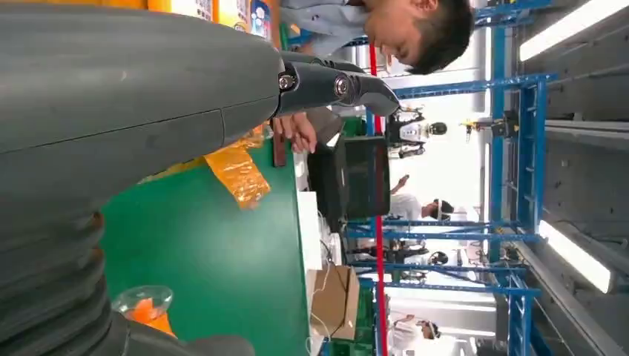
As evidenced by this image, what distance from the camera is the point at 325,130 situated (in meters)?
1.023

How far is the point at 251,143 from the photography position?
2.230ft
